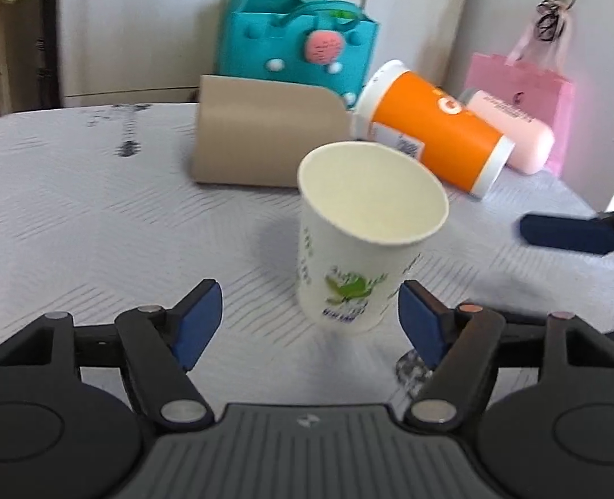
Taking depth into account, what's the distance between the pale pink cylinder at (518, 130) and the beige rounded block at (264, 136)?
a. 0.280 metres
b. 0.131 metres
a
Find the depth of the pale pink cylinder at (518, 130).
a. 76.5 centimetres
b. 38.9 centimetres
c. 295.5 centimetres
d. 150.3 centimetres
b
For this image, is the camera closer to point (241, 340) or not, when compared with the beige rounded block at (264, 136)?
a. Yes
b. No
a
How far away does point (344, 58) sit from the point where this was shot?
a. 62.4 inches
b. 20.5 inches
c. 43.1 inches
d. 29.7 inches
d
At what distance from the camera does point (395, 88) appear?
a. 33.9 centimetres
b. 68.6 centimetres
a
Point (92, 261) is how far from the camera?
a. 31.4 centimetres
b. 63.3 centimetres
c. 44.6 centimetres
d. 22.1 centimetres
d
